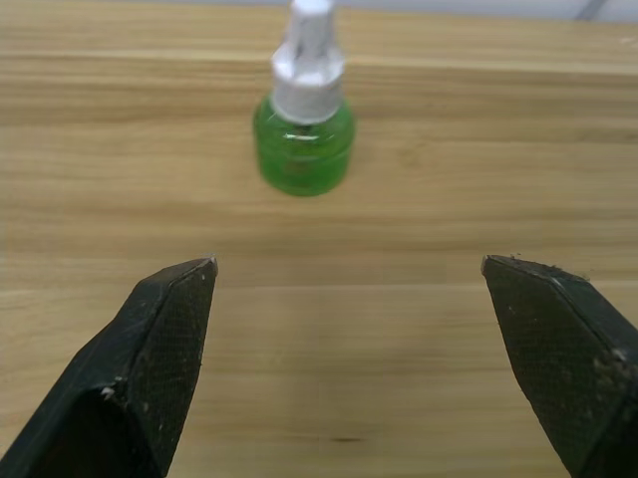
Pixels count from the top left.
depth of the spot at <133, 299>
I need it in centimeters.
7.2

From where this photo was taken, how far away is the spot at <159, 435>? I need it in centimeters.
6.5

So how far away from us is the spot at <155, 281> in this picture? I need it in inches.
3.1

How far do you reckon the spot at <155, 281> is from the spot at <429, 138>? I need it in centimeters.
17.3

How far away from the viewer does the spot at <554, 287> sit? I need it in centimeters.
7.4

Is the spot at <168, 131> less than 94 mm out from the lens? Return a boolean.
False

